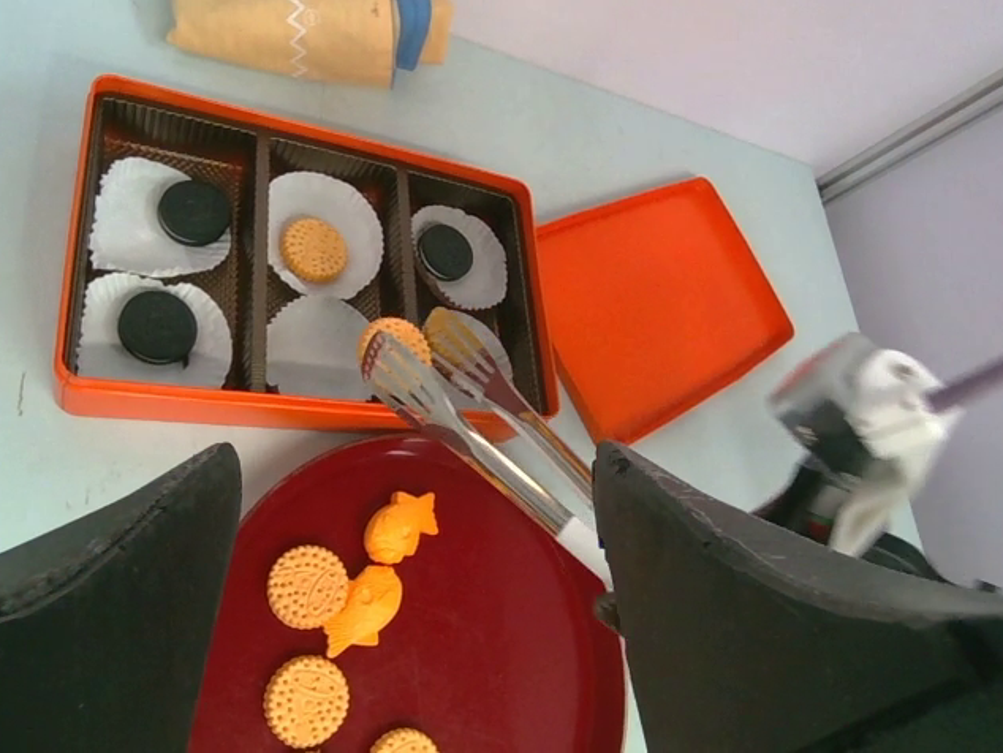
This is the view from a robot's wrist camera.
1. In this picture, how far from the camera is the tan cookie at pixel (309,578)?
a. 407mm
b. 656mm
a
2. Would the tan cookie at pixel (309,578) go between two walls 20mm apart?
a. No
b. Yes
a
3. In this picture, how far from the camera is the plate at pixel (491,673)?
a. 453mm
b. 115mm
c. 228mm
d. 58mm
a
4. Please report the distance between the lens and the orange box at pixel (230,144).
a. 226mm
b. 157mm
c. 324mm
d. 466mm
d
